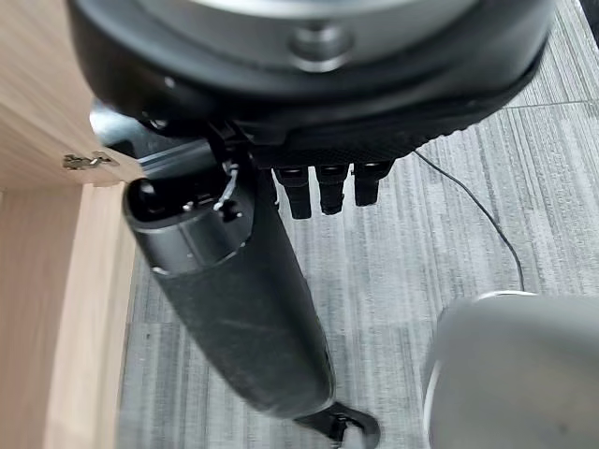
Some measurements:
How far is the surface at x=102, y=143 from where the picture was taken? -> about 60mm
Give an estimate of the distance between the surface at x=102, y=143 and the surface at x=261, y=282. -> about 46mm
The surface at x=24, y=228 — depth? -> about 636mm
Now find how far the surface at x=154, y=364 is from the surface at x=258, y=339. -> about 685mm
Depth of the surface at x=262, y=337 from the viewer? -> about 74mm
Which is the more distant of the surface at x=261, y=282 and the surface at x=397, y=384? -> the surface at x=397, y=384
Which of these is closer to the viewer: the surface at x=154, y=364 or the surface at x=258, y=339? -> the surface at x=258, y=339
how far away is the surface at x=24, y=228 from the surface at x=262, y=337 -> about 825mm
